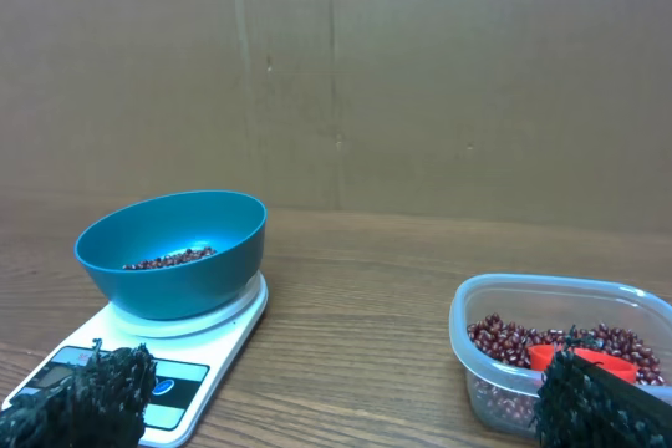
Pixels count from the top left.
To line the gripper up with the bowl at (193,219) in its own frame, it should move 179 mm to the left and 114 mm down.
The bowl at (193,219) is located 399 mm from the end effector's fingertips.
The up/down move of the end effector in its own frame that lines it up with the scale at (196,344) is 167 mm down.
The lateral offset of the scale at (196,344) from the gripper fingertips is 134 mm to the left.
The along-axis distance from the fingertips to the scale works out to 197 mm.
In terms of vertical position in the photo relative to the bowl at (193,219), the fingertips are further down.
